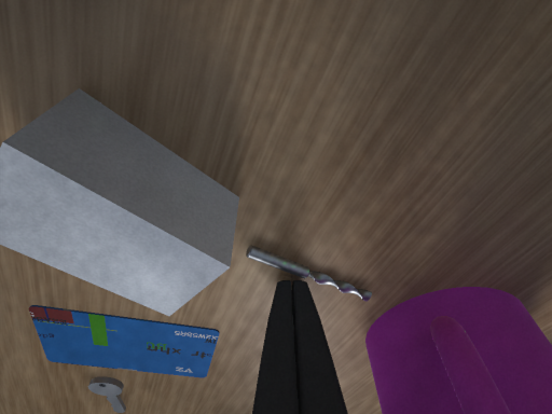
depth at the card near (124,342): 16.1 centimeters
depth at the key near (109,389): 19.1 centimeters
depth at the block near (113,206): 6.9 centimeters
depth at pixel (466,385): 8.0 centimeters
